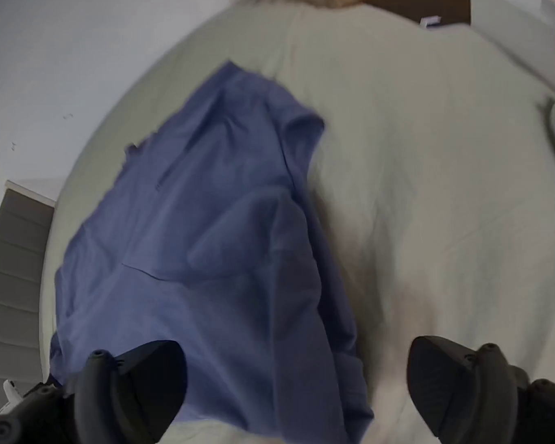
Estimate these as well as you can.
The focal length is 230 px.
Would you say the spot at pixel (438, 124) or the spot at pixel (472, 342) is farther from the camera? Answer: the spot at pixel (438, 124)
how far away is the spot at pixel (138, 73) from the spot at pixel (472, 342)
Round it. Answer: 112 centimetres
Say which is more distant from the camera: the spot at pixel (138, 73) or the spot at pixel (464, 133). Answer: the spot at pixel (138, 73)
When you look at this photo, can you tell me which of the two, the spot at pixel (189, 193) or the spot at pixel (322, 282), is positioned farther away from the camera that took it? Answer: the spot at pixel (189, 193)
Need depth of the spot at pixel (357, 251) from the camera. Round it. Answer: 13 centimetres
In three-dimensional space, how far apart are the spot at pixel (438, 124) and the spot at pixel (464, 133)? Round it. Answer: 2 centimetres
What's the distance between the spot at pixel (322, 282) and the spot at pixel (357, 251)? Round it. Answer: 3 centimetres
